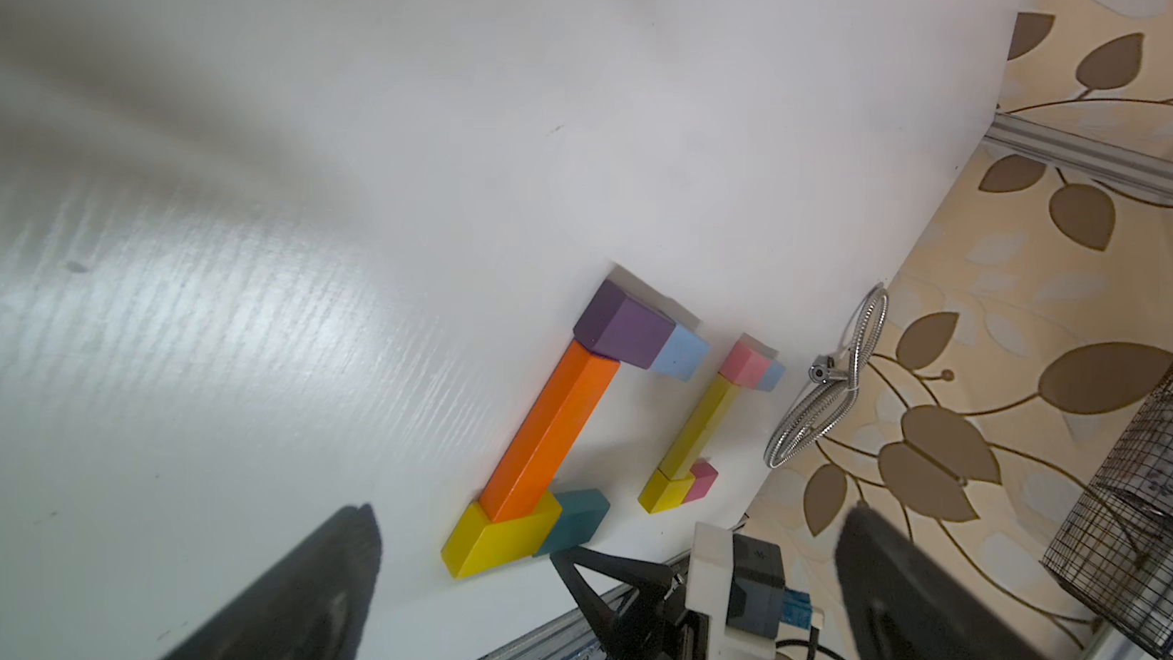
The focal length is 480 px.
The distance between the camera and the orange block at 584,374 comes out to 225 mm.
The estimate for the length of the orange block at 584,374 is 90 mm.
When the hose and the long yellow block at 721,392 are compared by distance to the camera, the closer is the long yellow block.
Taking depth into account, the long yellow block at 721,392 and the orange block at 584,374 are 193 mm apart.
